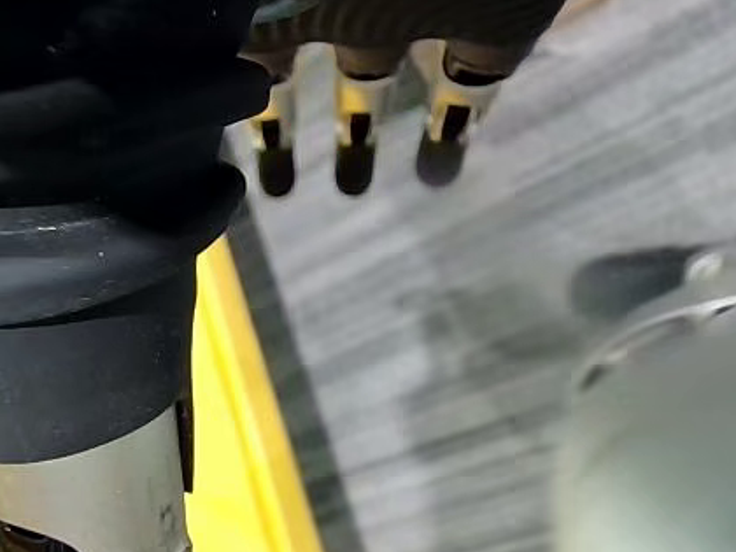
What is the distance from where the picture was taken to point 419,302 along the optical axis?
60.8 centimetres

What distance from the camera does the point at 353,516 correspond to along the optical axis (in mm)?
623

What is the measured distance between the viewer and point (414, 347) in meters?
0.608

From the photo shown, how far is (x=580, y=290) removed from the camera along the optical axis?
0.567 metres

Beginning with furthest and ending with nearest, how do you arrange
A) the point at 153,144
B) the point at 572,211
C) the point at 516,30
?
the point at 572,211 → the point at 516,30 → the point at 153,144

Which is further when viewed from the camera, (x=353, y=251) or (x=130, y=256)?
(x=353, y=251)

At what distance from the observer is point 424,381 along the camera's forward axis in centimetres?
60.4

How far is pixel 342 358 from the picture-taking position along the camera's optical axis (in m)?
0.630

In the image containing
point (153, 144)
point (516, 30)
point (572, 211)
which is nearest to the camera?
point (153, 144)

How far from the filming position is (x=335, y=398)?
63.0cm

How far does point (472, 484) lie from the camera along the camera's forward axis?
1.937 ft

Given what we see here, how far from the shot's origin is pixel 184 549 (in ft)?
0.323

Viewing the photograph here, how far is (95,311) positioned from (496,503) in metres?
0.591

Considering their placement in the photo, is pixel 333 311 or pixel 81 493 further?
pixel 333 311

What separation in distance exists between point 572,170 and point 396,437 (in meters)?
0.336

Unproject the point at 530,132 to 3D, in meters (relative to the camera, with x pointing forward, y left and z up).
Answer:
(0.582, -0.166, 0.151)

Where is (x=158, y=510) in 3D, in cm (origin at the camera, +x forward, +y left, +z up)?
(8.7, 3.5, -4.0)

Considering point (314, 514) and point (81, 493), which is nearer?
point (81, 493)

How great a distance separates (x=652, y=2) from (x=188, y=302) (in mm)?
628

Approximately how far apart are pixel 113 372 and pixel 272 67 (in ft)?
0.270

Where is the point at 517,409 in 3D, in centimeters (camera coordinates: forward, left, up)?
(58.0, -14.8, -13.4)

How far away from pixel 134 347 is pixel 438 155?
0.440 ft
